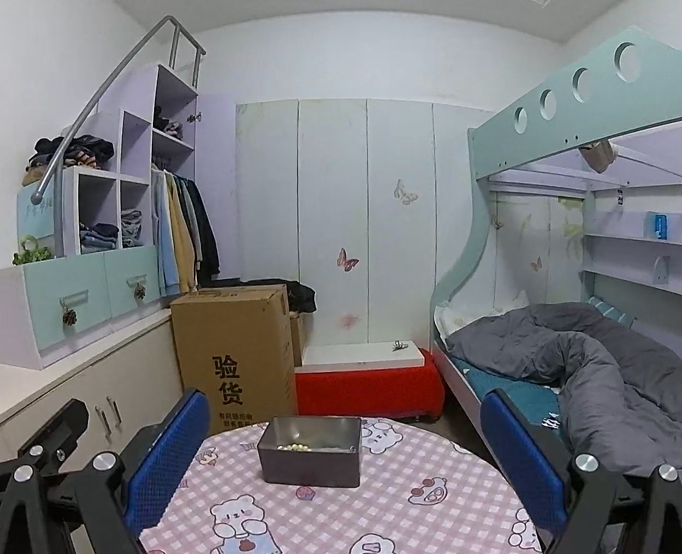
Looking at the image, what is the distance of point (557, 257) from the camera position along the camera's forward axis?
75.05 inches

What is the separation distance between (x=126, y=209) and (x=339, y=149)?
3.888 feet

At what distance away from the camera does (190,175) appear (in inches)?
69.20

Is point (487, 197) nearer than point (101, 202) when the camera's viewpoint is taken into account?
No

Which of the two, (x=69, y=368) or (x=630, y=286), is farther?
(x=630, y=286)

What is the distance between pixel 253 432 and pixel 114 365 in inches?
24.84

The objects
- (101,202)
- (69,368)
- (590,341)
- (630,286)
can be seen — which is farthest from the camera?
(630,286)

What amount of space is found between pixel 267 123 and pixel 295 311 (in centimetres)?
111.4

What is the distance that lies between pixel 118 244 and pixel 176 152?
864 millimetres

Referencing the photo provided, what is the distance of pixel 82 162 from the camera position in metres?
0.88

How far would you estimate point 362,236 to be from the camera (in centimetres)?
191.3

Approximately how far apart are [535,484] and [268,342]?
1.24 meters

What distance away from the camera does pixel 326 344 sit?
1988mm

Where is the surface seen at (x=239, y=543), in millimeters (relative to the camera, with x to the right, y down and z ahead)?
(-125, 320, 300)

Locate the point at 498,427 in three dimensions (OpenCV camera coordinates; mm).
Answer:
(51, 48, 93)

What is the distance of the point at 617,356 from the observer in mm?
1013

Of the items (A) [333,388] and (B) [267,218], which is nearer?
(A) [333,388]

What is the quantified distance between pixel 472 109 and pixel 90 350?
7.419 ft

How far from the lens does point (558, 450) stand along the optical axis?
6.9 centimetres

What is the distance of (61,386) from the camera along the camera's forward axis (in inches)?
24.11

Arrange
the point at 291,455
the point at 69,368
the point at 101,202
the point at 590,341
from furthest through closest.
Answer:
the point at 101,202, the point at 590,341, the point at 69,368, the point at 291,455

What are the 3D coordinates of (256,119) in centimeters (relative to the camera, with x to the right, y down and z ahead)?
(-50.2, -94.3, 181.9)

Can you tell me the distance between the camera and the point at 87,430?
2.189ft
